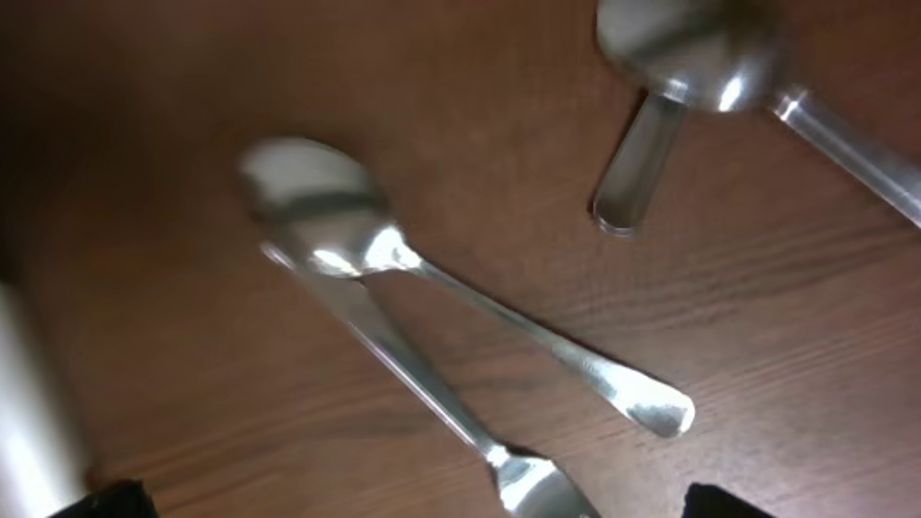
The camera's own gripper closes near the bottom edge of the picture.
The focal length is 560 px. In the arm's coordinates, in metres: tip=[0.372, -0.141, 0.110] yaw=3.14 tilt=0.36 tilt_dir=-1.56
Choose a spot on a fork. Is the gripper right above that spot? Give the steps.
Fork: pixel (542, 498)
Spot straight below the gripper: (413, 377)
Error right in the picture ≈ 0.050 m
Error up in the picture ≈ -0.047 m
Picture right, in the arm's axes = (cos(yaw), sin(yaw)) = (cos(3.14), sin(3.14)) = (-1.000, 0.002)
Picture up, in the arm's axes = (-sin(yaw), cos(yaw)) = (-0.002, -1.000)
Move = error right × picture right + error up × picture up = 0.050 × (-1.000, 0.002) + (-0.047) × (-0.002, -1.000) = (-0.050, 0.047) m
Goal = tip + move = (0.372, -0.141) + (-0.050, 0.047) = (0.322, -0.094) m
Length of the move = √((-0.050)² + 0.047²) = 0.069 m
Lined up (within 0.02 m)? 0.069 ≥ 0.02, so no
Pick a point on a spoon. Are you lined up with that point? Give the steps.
Spoon: pixel (321, 206)
Spot straight below the gripper: (413, 377)
Error right in the picture ≈ -0.034 m
Error up in the picture ≈ 0.064 m
Picture right, in the arm's axes = (cos(yaw), sin(yaw)) = (cos(3.14), sin(3.14)) = (-1.000, 0.002)
Picture up, in the arm's axes = (-sin(yaw), cos(yaw)) = (-0.002, -1.000)
Move = error right × picture right + error up × picture up = -0.034 × (-1.000, 0.002) + 0.064 × (-0.002, -1.000) = (0.034, -0.064) m
Goal = tip + move = (0.372, -0.141) + (0.034, -0.064) = (0.406, -0.205) m
Length of the move = √(0.034² + (-0.064)²) = 0.072 m
Lined up (within 0.02 m)? 0.072 ≥ 0.02, so no
